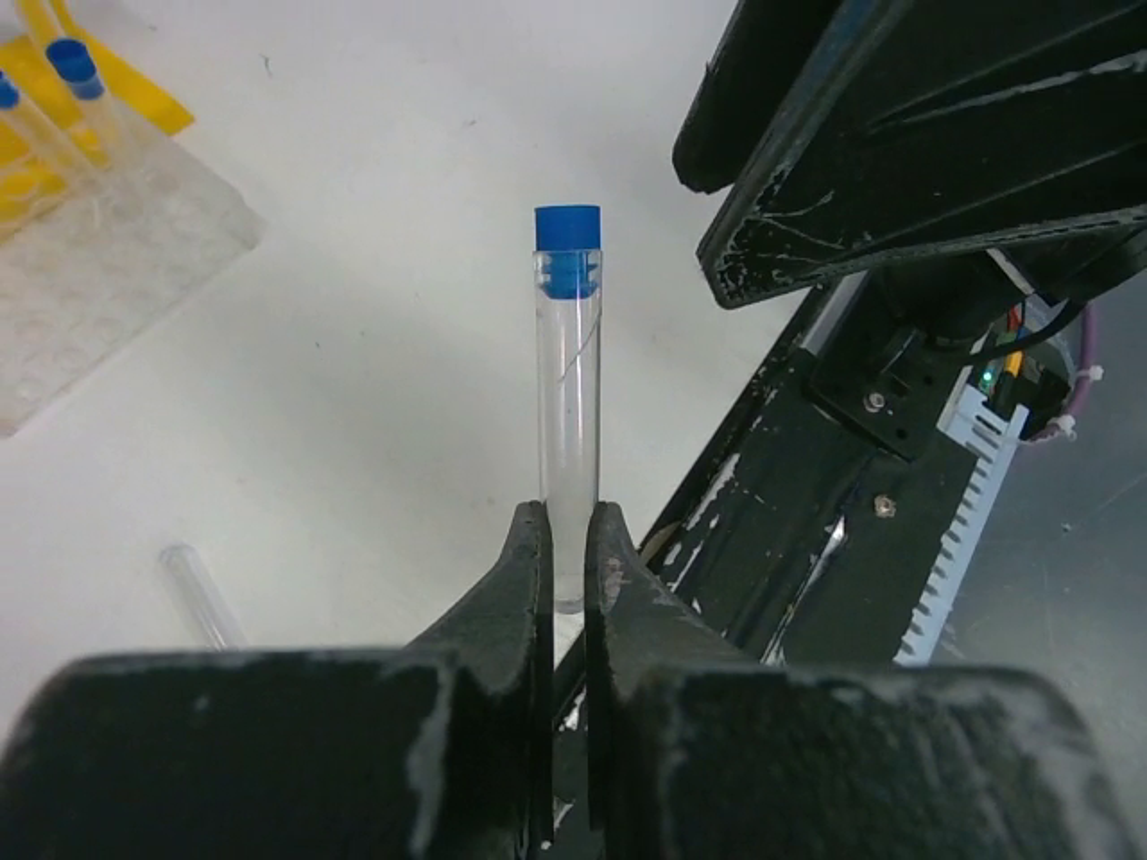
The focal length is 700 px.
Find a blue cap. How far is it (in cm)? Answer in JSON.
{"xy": [563, 228], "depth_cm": 12.9}
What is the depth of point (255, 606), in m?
0.273
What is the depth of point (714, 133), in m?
0.149
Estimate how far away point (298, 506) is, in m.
0.291
